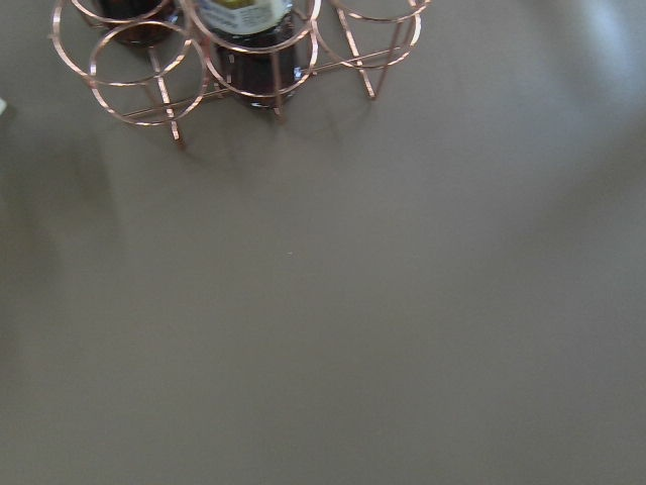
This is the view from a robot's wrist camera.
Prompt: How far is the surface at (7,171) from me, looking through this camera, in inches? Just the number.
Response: 15.0

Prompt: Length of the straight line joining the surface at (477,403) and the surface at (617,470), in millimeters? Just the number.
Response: 134

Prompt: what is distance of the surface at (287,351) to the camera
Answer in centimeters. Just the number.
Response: 38.2

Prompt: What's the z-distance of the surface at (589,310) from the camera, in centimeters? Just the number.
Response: 41.6

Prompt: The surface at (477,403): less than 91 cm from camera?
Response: Yes

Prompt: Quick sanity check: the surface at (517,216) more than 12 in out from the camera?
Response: Yes

